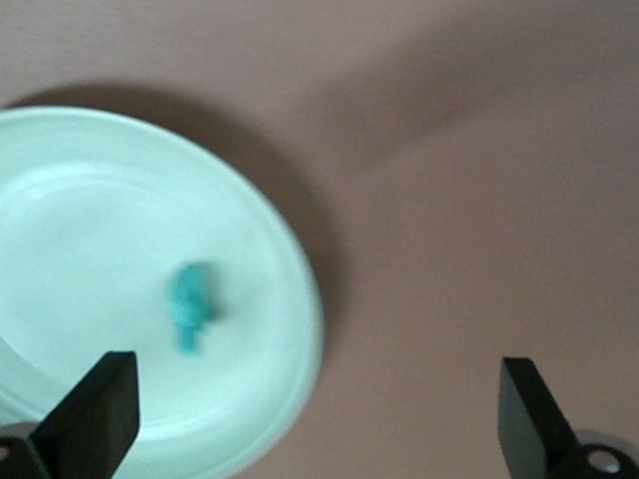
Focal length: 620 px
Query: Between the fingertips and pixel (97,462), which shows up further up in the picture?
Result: the fingertips
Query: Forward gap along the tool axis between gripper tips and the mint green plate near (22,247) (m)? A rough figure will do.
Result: 0.11 meters
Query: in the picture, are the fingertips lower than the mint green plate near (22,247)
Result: yes
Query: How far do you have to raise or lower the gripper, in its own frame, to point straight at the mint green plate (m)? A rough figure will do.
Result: up: 0.01 meters
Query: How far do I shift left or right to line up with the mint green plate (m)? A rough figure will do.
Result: left: 0.14 meters
